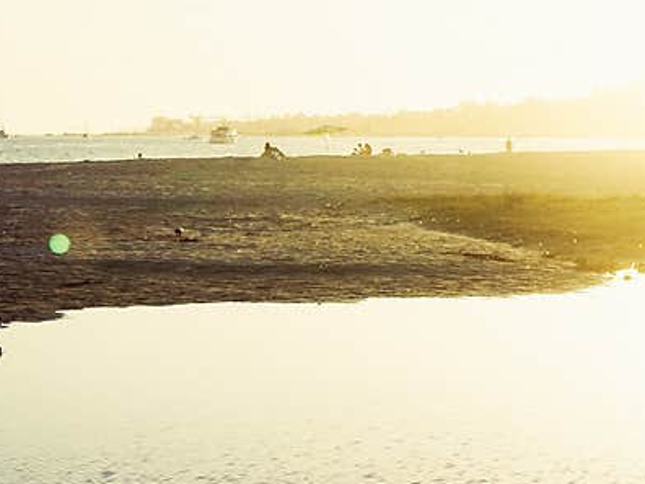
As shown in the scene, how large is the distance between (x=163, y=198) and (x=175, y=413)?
49793mm

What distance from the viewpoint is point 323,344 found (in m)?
24.0

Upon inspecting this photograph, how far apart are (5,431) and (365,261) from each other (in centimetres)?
2191

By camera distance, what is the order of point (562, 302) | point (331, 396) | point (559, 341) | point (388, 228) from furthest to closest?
point (388, 228)
point (562, 302)
point (559, 341)
point (331, 396)

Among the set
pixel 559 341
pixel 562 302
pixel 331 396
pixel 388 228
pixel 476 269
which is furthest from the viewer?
pixel 388 228

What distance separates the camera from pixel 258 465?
15.2 m

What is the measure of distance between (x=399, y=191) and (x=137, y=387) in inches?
1998

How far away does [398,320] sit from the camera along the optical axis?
89.5 feet

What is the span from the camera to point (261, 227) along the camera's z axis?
49819 millimetres

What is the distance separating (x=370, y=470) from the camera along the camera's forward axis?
48.7 ft

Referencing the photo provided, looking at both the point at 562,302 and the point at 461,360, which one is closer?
the point at 461,360

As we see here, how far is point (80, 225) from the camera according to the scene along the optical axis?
2002 inches

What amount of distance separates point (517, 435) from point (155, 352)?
28.1ft

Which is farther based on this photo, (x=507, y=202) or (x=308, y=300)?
(x=507, y=202)

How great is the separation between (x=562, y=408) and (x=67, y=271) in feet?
67.3

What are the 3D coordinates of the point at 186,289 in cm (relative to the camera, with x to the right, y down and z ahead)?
(-330, 114, 3272)

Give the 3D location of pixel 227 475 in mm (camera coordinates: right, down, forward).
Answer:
(-1030, 2551, 14741)

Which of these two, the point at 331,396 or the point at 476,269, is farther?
the point at 476,269

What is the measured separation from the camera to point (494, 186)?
74533 mm

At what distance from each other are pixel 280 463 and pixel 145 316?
13.3 m

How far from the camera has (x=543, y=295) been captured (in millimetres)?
31595

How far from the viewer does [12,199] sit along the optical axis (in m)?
66.1

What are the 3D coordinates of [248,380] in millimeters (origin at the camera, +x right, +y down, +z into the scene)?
(-1125, 2128, 20590)
